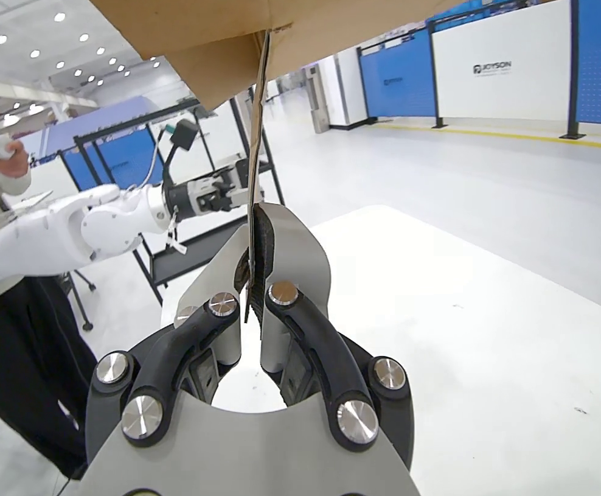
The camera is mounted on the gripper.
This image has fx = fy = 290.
### Relative to the camera, is pixel (48, 378) farther off than pixel (186, 325)?
Yes

### Distance of pixel (317, 380) from the lens? No need to be exact. Write numbers in words.
Seven centimetres

### Give me the direct distance from pixel (48, 378) to pixel (436, 461). No need to be exact. Write numbers in words.
Eighty-seven centimetres

